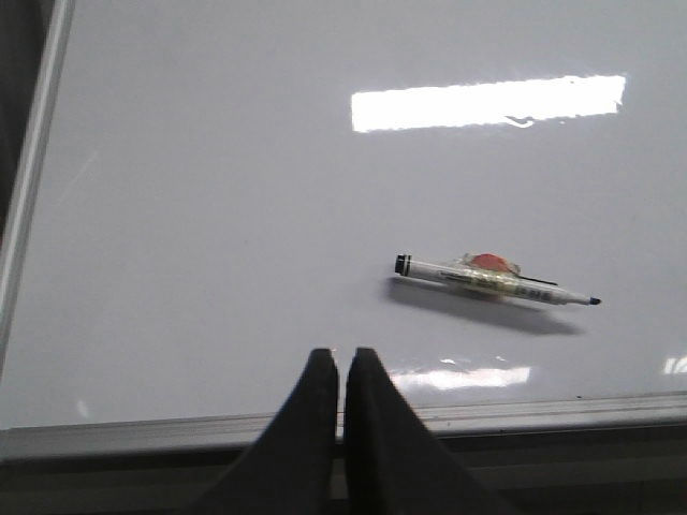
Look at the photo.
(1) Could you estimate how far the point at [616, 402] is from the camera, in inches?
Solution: 14 inches
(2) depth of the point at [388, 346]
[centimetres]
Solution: 36 centimetres
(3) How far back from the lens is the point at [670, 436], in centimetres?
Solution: 35 centimetres
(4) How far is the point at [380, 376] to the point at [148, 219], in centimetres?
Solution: 32 centimetres
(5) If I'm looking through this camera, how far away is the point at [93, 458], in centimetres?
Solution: 33 centimetres
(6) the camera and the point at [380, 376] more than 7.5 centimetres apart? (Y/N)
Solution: Y
